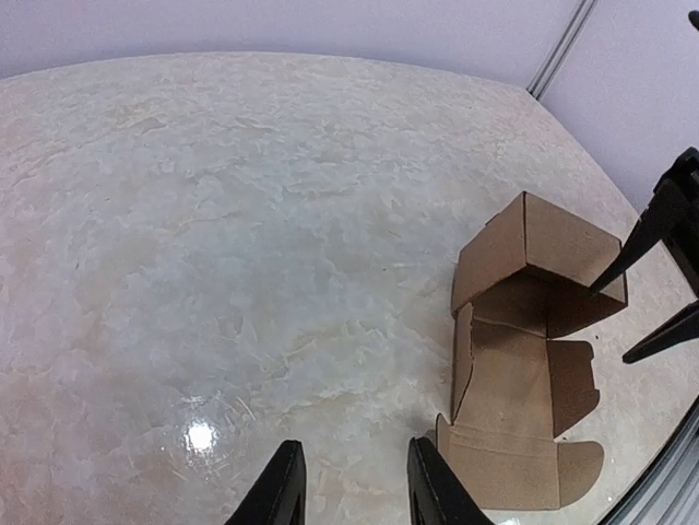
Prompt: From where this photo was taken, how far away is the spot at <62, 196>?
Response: Approximately 28 cm.

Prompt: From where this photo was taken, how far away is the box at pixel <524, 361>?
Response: Approximately 31 cm.

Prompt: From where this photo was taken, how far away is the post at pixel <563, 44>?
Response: Approximately 70 cm.

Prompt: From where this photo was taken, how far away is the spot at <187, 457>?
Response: Approximately 20 cm.

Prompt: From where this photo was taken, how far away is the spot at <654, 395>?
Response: Approximately 33 cm.

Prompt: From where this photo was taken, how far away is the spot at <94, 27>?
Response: Approximately 39 cm.

